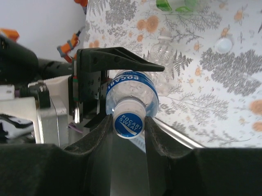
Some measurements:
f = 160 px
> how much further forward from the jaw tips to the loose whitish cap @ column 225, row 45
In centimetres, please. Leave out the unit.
22.1
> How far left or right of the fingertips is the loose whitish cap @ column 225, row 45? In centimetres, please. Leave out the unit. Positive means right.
+19.7
